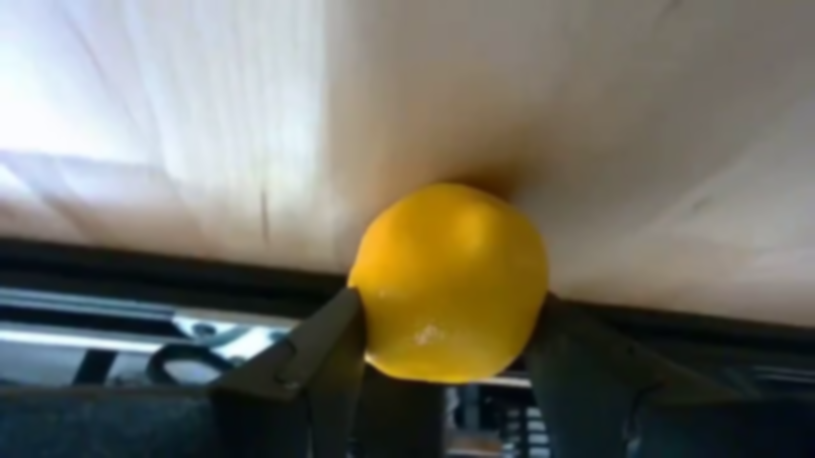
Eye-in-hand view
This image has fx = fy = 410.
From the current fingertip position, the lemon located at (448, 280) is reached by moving 0 centimetres to the left, 2 centimetres up and 2 centimetres back.
